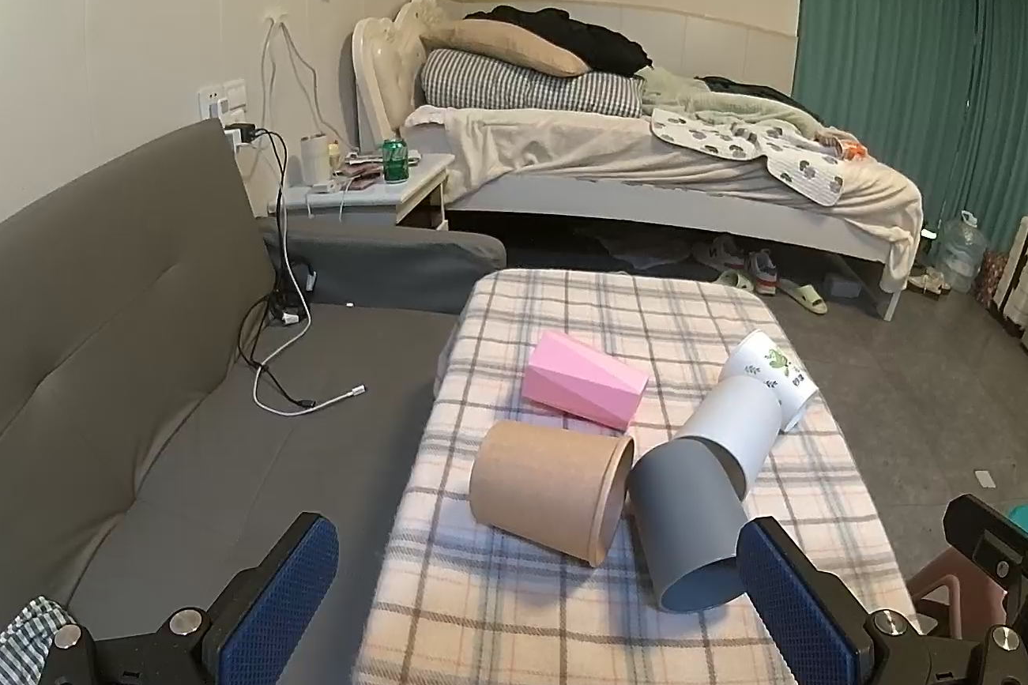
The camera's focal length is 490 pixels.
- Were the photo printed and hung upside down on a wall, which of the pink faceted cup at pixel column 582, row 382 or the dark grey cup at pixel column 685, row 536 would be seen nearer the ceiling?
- The dark grey cup.
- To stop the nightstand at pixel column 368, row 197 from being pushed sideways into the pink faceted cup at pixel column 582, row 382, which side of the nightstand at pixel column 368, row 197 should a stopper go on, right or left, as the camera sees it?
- Right.
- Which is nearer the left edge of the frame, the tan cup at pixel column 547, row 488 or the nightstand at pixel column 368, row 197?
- The nightstand.
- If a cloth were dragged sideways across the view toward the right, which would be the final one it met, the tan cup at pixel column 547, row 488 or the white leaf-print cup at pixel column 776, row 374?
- The white leaf-print cup.
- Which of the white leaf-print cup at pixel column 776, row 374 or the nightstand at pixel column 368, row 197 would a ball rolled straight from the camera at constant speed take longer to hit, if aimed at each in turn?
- The nightstand.
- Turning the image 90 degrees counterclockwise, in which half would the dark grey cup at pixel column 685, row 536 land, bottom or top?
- Top.
